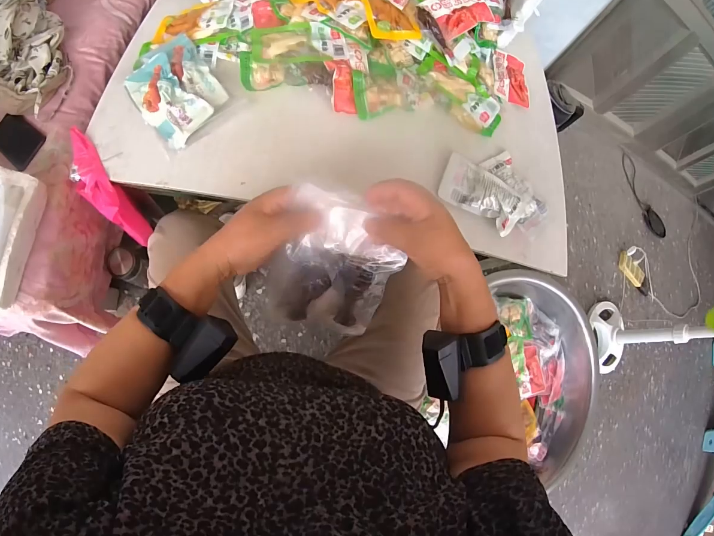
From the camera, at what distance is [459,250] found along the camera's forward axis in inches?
12.45

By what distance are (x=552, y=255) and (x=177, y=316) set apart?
558 millimetres

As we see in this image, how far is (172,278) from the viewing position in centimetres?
30.0

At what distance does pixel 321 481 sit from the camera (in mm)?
193

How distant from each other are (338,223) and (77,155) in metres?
0.410

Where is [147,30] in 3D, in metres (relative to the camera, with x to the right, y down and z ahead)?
(-0.338, -0.424, 0.461)

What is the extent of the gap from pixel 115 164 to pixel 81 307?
0.281 meters

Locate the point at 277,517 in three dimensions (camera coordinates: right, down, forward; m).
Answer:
(-0.038, 0.135, 0.162)

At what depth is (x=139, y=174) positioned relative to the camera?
422 millimetres

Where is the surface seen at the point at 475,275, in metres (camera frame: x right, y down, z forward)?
(0.109, 0.006, 0.324)

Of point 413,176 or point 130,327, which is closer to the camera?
point 130,327

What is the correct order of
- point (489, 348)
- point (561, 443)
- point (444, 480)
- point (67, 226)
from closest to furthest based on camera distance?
point (444, 480) → point (489, 348) → point (67, 226) → point (561, 443)

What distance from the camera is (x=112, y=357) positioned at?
0.846 ft

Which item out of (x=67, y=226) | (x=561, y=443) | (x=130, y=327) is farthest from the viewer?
(x=561, y=443)

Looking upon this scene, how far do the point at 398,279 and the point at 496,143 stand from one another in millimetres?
290

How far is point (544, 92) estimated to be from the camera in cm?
62.6

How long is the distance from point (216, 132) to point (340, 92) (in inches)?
7.36

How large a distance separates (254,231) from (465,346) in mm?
223

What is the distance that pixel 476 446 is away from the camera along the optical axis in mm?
329

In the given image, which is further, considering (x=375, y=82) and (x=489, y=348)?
(x=375, y=82)

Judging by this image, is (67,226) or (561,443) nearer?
(67,226)

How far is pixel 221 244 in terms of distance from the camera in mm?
309

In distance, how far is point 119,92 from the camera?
0.427 meters
